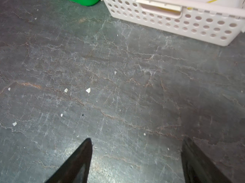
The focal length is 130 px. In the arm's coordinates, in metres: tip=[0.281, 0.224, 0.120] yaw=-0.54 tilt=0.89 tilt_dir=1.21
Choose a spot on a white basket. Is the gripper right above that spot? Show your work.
White basket: at (172, 22)
Where the gripper would land: (150, 140)
Error right in the image: about 0.047 m
Error up in the image: about 0.171 m
Image right, in the arm's axes = (cos(yaw), sin(yaw)) = (cos(-0.54), sin(-0.54)) = (0.858, -0.514)
Image up, in the arm's axes = (-sin(yaw), cos(yaw)) = (0.514, 0.858)
Move = error right * image right + error up * image up = 0.047 * (0.858, -0.514) + 0.171 * (0.514, 0.858) = (0.128, 0.123) m
New position = tip + move = (0.281, 0.224) + (0.128, 0.123) = (0.409, 0.347) m
Length of the move = sqrt(0.128^2 + 0.123^2) = 0.178 m
Lined up (within 0.02 m)? 0.178 >= 0.02, so no
